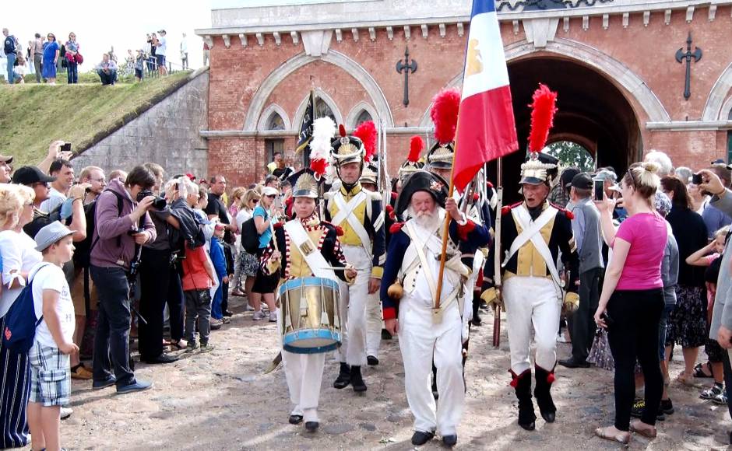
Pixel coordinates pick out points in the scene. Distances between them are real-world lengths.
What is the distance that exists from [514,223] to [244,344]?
172 inches

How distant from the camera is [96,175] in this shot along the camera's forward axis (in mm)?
7418

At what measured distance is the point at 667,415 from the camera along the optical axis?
5.89 m

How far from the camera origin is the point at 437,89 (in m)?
19.1

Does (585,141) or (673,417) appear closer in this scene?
(673,417)

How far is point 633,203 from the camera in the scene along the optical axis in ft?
16.8

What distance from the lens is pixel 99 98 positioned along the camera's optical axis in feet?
72.8

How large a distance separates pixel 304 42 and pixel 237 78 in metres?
2.40

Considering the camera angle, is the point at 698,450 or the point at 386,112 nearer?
the point at 698,450

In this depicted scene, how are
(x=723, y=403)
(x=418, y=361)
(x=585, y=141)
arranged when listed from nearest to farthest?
(x=418, y=361) → (x=723, y=403) → (x=585, y=141)

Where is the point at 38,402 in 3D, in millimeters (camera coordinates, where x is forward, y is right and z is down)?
(4648, -2293, 1241)

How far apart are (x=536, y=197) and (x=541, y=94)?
896mm

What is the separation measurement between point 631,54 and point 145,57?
16669 mm

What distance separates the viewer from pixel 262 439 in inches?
209

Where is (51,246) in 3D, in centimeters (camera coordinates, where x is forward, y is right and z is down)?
(467, -221, 15)

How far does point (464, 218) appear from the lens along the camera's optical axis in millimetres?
5199

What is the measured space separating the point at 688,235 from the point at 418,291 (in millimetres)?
3037

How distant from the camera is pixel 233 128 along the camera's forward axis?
20.7 meters

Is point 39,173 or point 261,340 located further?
point 261,340

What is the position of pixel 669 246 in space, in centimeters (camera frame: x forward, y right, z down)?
(577, 264, 19)

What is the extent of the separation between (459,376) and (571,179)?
3.66 meters

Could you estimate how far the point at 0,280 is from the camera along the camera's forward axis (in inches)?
195

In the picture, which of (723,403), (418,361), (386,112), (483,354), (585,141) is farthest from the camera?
(585,141)
